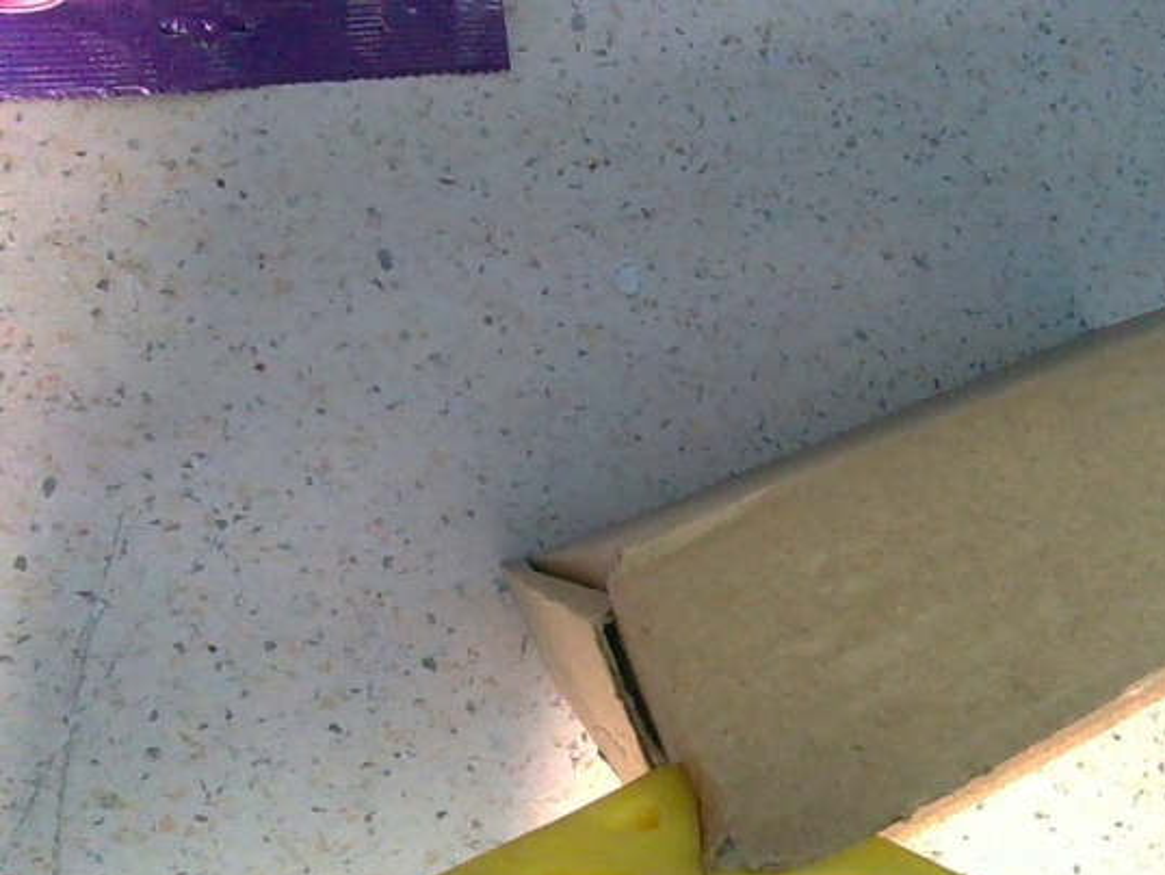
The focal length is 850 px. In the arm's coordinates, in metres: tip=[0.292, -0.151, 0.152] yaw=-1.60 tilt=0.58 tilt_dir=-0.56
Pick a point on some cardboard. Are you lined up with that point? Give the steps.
Cardboard: pixel (858, 633)
Going straight down, the gripper lands at: (543, 656)
Gap right in the image ≈ 0.016 m
Gap up in the image ≈ 0.021 m
Image right, in the arm's axes = (cos(yaw), sin(yaw)) = (cos(-1.60), sin(-1.60)) = (-0.029, -1.000)
Image up, in the arm's axes = (-sin(yaw), cos(yaw)) = (1.000, -0.029)
Move = gap right · image right + gap up · image up = 0.016 · (-0.029, -1.000) + 0.021 · (1.000, -0.029) = (0.021, -0.017) m
Target = tip + move = (0.292, -0.151) + (0.021, -0.017) = (0.313, -0.168) m
Length of the move = √(0.021² + (-0.017)²) = 0.027 m
Lined up (within 0.02 m)? 0.027 ≥ 0.02, so no
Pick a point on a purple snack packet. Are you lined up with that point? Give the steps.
Purple snack packet: pixel (66, 48)
Going straight down, the gripper lands at: (543, 656)
Gap right in the image ≈ -0.109 m
Gap up in the image ≈ 0.141 m
Image right, in the arm's axes = (cos(yaw), sin(yaw)) = (cos(-1.60), sin(-1.60)) = (-0.029, -1.000)
Image up, in the arm's axes = (-sin(yaw), cos(yaw)) = (1.000, -0.029)
Move = gap right · image right + gap up · image up = -0.109 · (-0.029, -1.000) + 0.141 · (1.000, -0.029) = (0.144, 0.105) m
Target = tip + move = (0.292, -0.151) + (0.144, 0.105) = (0.436, -0.046) m
Length of the move = √(0.144² + 0.105²) = 0.178 m
Lined up (within 0.02 m)? 0.178 ≥ 0.02, so no
